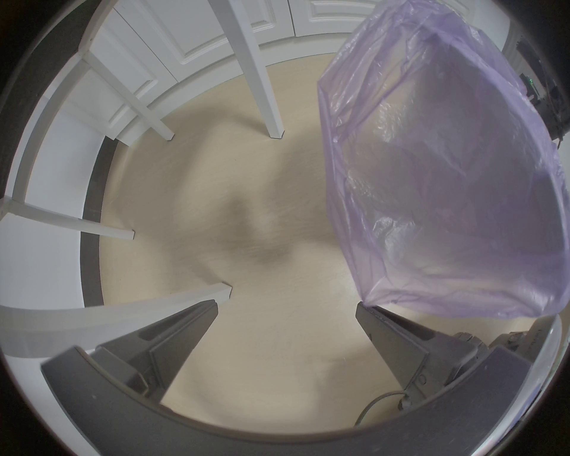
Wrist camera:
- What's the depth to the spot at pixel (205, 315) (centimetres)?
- 7.7 cm
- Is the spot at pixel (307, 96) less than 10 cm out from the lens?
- no
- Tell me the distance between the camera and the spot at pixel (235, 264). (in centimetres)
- 27.0 cm
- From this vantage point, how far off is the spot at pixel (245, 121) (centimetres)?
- 32.6 cm
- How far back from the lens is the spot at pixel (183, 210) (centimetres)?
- 31.4 cm
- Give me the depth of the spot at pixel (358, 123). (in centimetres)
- 25.9 cm
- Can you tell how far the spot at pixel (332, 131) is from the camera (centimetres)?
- 26.8 cm
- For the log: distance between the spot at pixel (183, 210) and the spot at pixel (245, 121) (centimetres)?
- 26.0 cm
